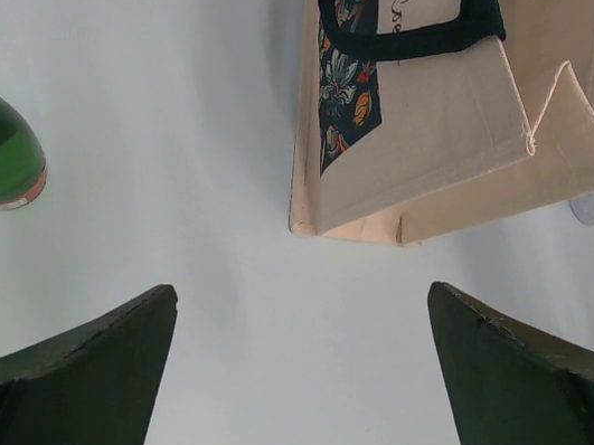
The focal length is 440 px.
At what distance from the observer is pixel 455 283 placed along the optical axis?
0.485 meters

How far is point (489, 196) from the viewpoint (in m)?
0.327

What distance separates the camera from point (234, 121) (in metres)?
0.433

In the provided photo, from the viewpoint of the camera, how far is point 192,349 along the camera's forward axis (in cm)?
37.4

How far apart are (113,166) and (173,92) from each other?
0.302ft

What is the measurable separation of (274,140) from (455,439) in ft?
1.193

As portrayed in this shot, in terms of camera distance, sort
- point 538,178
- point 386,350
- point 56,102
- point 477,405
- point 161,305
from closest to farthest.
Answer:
point 477,405 < point 161,305 < point 538,178 < point 56,102 < point 386,350

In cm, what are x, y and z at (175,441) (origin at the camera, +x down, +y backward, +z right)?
(18.0, -35.3, -10.1)

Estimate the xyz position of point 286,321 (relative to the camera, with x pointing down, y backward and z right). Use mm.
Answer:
(93, -408, -9)

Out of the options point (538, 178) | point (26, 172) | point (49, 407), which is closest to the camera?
point (49, 407)

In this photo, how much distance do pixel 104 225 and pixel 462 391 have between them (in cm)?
33.2

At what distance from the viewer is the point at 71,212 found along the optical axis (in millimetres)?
363

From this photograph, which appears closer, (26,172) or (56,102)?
(26,172)

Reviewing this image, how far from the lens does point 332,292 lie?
431 millimetres

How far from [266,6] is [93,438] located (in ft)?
1.552

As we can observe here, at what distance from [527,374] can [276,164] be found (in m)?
0.374

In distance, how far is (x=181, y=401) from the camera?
0.361m

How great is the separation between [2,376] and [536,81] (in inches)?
10.86

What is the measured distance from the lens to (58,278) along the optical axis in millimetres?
350

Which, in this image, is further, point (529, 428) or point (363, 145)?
point (363, 145)

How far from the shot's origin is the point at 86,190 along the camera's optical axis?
37.1 centimetres

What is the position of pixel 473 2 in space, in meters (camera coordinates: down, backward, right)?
(-0.110, -0.220, 0.089)

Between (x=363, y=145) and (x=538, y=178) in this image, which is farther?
(x=363, y=145)
